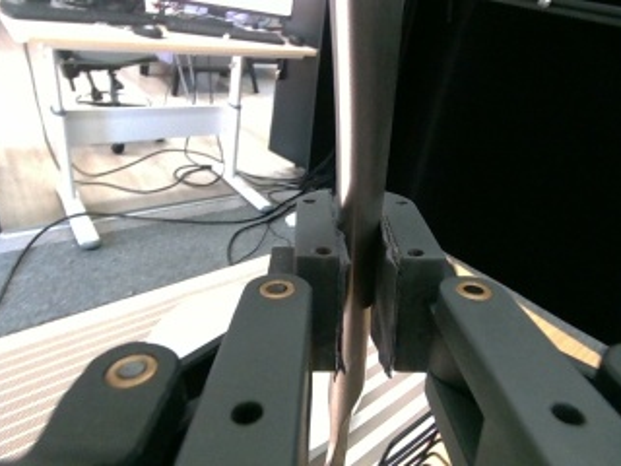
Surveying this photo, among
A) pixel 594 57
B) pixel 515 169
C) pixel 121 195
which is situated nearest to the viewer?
pixel 594 57

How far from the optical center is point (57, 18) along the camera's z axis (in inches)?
57.98

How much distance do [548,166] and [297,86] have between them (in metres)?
1.360

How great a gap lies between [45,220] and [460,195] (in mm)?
1643

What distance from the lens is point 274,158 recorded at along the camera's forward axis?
9.058 feet

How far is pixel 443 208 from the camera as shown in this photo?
1.484m

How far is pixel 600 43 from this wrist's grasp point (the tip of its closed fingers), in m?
1.200

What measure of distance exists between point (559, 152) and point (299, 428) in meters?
1.276

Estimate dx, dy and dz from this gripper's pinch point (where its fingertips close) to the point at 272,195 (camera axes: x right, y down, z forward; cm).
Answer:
(-21.2, -20.1, 219.5)

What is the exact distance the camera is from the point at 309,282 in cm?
8.0

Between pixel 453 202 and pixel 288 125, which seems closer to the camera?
pixel 453 202

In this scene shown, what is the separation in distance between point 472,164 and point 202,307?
1.135 m

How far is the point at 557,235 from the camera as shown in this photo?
114.7 cm

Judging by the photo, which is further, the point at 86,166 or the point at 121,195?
the point at 86,166

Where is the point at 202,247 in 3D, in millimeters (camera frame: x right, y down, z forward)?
(-449, 61, 1779)

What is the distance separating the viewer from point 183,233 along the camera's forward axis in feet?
6.047

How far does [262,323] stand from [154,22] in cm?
188.3

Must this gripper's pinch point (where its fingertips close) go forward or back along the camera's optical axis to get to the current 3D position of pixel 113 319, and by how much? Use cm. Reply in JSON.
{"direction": "forward", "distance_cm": 36.4}

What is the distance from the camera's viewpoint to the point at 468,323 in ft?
0.212

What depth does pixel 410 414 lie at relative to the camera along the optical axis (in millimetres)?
418

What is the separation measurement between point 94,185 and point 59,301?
0.862 meters

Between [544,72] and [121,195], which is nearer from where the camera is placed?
[544,72]

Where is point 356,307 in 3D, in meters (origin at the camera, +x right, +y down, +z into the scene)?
(0.010, 0.017, 0.096)

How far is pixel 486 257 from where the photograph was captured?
136.4 centimetres

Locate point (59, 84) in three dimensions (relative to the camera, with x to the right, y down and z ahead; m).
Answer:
(-0.948, -0.561, 1.610)

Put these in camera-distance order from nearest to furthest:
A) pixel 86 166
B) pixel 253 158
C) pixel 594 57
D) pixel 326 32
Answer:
1. pixel 594 57
2. pixel 326 32
3. pixel 86 166
4. pixel 253 158

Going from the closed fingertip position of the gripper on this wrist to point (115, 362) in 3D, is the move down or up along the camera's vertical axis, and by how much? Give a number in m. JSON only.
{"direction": "down", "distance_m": 0.023}
